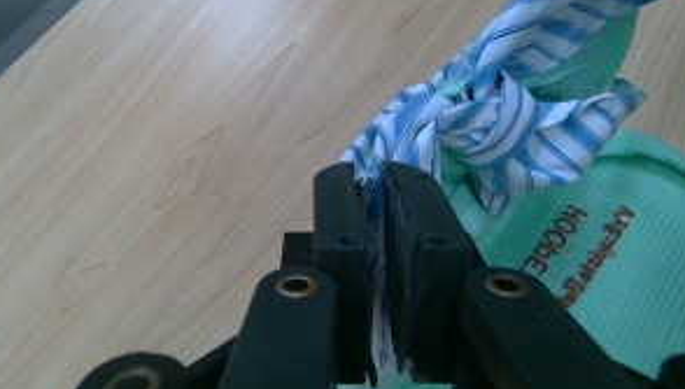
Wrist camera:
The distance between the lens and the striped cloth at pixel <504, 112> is 11 cm.
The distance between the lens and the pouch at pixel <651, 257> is 22 cm.
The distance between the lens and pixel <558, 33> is 14 cm.
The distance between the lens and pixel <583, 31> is 14 cm.
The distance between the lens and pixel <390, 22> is 31 cm.
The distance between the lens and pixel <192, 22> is 34 cm.
